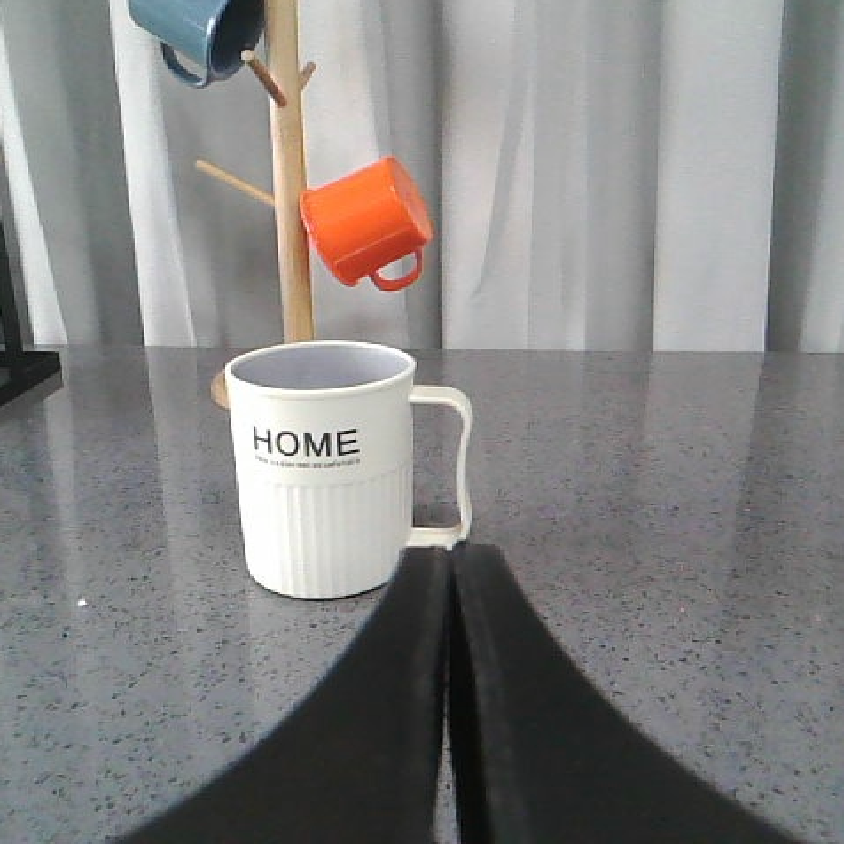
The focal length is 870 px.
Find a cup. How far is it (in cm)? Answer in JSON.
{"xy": [320, 408], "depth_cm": 34.7}
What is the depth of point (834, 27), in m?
0.677
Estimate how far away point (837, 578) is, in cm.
39.7
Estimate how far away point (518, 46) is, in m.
0.675
